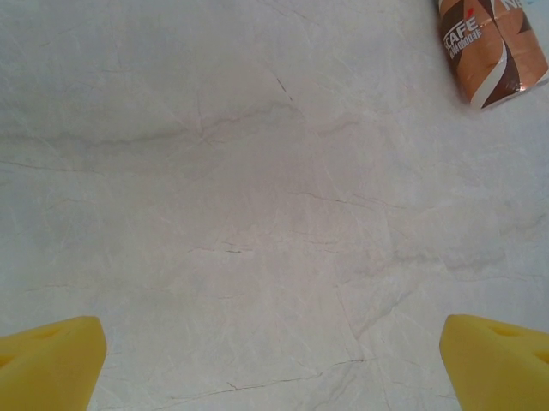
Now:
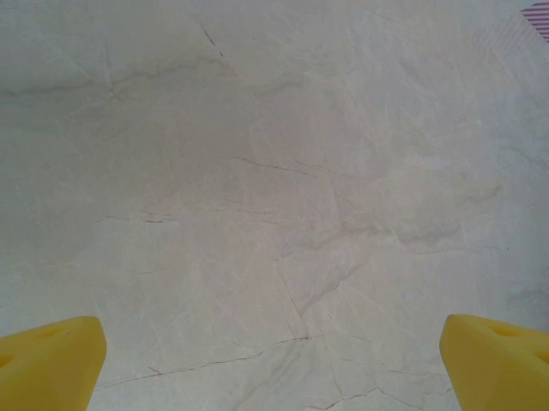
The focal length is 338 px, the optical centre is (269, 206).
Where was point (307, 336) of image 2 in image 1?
[362, 359]
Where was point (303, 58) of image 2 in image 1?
[360, 99]
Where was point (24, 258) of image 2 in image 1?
[131, 283]
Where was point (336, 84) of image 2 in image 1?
[390, 121]
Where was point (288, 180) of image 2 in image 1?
[347, 212]
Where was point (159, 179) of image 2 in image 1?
[238, 213]
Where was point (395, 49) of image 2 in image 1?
[443, 85]
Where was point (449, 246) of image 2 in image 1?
[494, 273]
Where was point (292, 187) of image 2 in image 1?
[350, 218]
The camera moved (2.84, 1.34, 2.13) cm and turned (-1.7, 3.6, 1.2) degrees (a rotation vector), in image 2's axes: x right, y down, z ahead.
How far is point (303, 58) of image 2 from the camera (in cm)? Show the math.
Same point in image 1: (360, 99)
Lens distortion: small
Without the rotation = (360, 99) rotated by (1.7, -3.6, -1.2) degrees = (336, 88)
Parallax in x = 336 - 303 = 33 px
Pixels from centre = 336 - 269 = 67 px
Depth = (focal length × move right - pixels from centre × move ahead) / parallax = (338 × 2.84 - 67 × 2.13) / 33 = (959.92 - 142.71) / 33 = 817.21 / 33 = 24.8 cm
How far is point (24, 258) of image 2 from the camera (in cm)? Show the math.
Same point in image 1: (131, 283)
Lens distortion: small
Without the rotation = (131, 283) rotated by (1.7, -3.6, -1.2) degrees = (108, 278)
Parallax in x = 108 - 24 = 84 px
Pixels from centre = 108 - 269 = -161 px
Depth = (focal length × move right - pixels from centre × move ahead) / parallax = (338 × 2.84 - (-161) × 2.13) / 84 = (959.92 - (-342.93)) / 84 = 1302.85 / 84 = 15.5 cm
